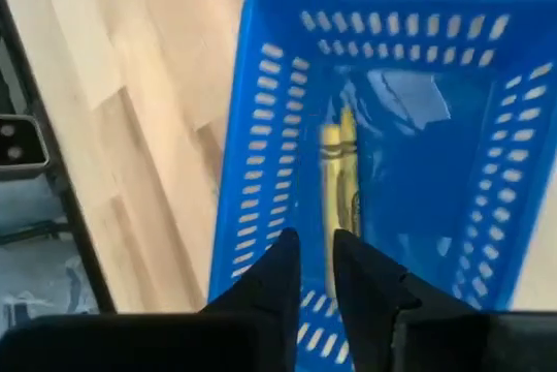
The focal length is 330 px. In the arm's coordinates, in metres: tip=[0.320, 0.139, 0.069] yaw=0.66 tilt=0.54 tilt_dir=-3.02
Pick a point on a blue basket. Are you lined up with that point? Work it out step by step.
Blue basket: at (451, 207)
Spot straight below the gripper: (374, 208)
Error right in the image ≈ 0.036 m
Error up in the image ≈ 0.002 m
Image right, in the arm's axes = (cos(yaw), sin(yaw)) = (cos(0.66), sin(0.66)) = (0.790, 0.613)
Image up, in the arm's axes = (-sin(yaw), cos(yaw)) = (-0.613, 0.790)
Move = error right · image right + error up · image up = 0.036 · (0.790, 0.613) + 0.002 · (-0.613, 0.790) = (0.027, 0.024) m
Goal = tip + move = (0.320, 0.139) + (0.027, 0.024) = (0.347, 0.163) m
Distance to move = √(0.027² + 0.024²) = 0.036 m
Lined up (within 0.02 m)? 0.036 ≥ 0.02, so no
